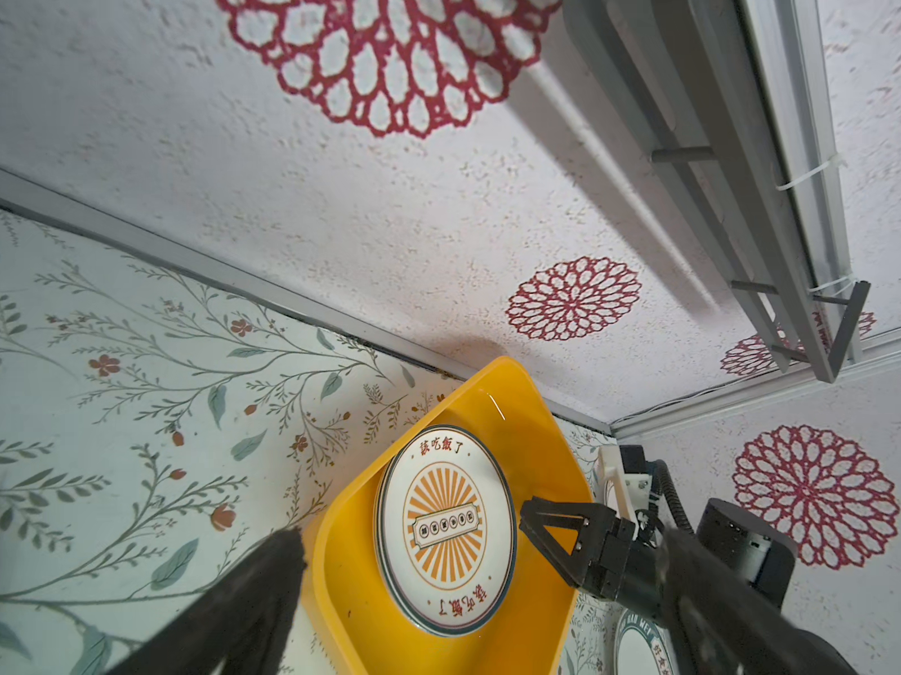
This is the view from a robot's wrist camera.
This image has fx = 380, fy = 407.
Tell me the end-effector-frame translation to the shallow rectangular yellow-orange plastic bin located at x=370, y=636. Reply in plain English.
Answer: 8.7 cm to the left, 26.2 cm down and 11.4 cm forward in the gripper frame.
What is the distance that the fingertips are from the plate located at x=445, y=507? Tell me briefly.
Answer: Looks like 32.4 cm.
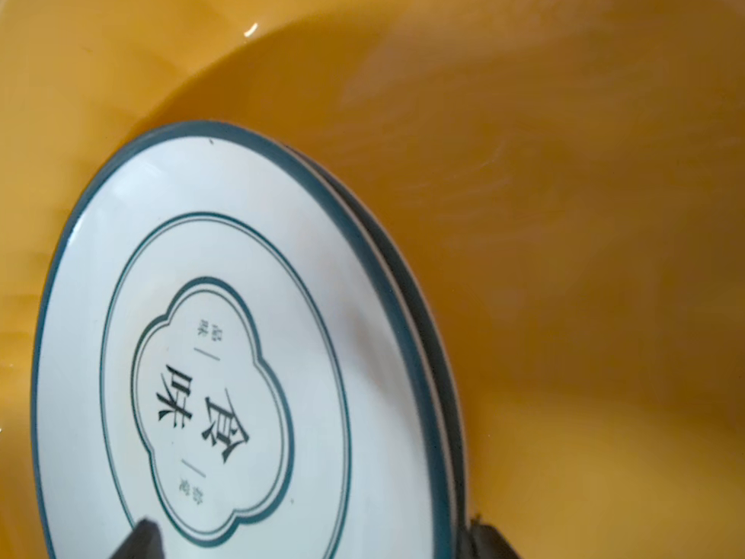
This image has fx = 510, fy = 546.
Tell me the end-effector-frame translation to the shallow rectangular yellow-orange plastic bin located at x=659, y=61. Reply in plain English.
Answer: 7.7 cm to the right, 7.4 cm up and 5.7 cm forward in the gripper frame.
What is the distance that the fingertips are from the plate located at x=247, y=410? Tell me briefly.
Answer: Looks like 5.5 cm.
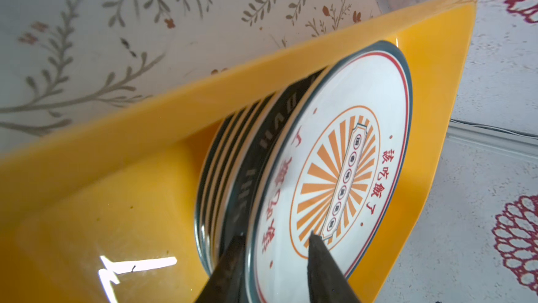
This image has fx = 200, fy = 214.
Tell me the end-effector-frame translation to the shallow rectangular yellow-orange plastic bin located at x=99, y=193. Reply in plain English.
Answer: 7.6 cm to the left, 2.4 cm up and 0.8 cm forward in the gripper frame.
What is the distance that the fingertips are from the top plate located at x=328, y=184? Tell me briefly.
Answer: Looks like 5.8 cm.
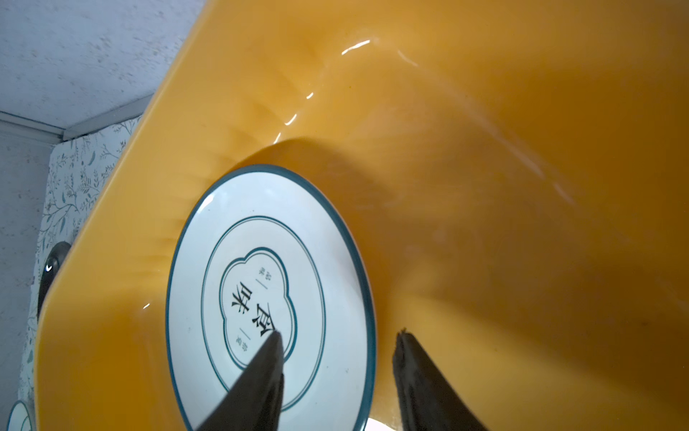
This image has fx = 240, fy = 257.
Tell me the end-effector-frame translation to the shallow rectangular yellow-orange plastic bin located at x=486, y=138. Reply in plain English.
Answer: 6.6 cm to the right, 6.6 cm up and 4.7 cm forward in the gripper frame.
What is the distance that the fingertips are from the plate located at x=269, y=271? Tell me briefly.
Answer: Looks like 7.5 cm.
